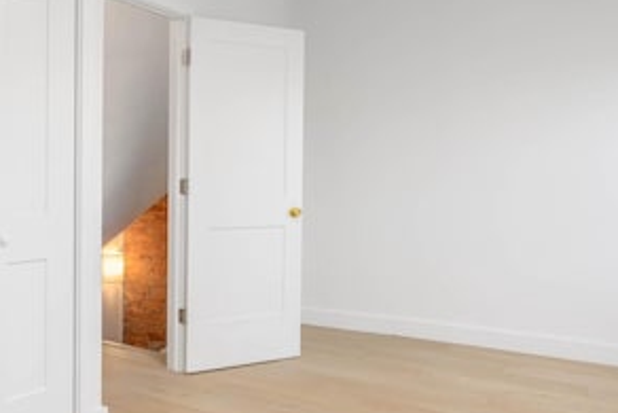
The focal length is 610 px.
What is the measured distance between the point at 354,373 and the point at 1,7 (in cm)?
279

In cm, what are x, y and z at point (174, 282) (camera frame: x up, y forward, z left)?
(-45, 360, 82)

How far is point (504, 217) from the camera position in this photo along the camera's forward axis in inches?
173

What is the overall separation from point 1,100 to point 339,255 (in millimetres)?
3117

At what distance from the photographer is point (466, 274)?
14.8 ft

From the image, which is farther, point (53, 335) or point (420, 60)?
point (420, 60)

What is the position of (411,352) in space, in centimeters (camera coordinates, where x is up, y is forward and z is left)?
(-98, 427, -66)

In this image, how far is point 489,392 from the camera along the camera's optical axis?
355 cm

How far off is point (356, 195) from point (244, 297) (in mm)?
1410

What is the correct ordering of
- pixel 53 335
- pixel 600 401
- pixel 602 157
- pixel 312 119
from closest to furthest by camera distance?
pixel 53 335 → pixel 600 401 → pixel 602 157 → pixel 312 119

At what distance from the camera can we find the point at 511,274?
4.39 metres

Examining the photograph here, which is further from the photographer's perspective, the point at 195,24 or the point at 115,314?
the point at 115,314

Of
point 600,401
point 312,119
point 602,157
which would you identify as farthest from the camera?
point 312,119

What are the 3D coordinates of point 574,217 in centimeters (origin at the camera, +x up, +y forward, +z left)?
(-6, 422, -169)

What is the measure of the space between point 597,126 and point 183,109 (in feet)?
8.64

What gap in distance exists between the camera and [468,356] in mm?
4222

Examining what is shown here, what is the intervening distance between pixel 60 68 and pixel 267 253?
6.18 ft

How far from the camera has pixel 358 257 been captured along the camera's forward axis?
4.82m

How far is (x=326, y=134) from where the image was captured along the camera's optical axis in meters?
4.91

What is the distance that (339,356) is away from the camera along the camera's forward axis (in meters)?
4.13

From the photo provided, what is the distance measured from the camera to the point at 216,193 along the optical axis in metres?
3.66

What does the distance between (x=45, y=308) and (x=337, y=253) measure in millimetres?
2773

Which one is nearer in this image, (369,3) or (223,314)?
(223,314)
